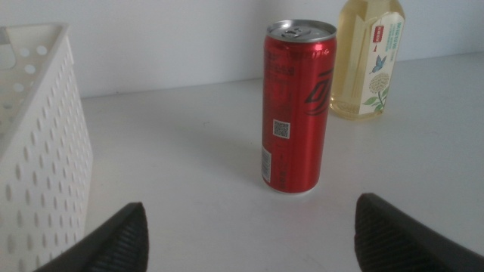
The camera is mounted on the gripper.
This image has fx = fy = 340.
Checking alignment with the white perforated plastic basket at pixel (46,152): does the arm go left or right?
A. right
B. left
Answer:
B.
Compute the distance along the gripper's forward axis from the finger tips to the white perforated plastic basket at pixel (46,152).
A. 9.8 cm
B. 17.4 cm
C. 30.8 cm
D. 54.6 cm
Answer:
A.
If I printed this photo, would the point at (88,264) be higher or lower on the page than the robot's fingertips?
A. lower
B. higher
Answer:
A.
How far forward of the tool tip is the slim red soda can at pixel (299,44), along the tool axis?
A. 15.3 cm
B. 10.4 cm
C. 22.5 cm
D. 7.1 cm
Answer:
A.
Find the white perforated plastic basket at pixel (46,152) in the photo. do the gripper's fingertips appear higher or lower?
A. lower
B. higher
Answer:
A.
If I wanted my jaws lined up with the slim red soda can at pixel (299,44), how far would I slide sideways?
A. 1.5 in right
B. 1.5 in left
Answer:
A.
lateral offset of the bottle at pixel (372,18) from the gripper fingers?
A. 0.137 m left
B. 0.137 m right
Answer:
B.
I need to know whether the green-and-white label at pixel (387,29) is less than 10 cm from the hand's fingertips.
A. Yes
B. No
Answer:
B.
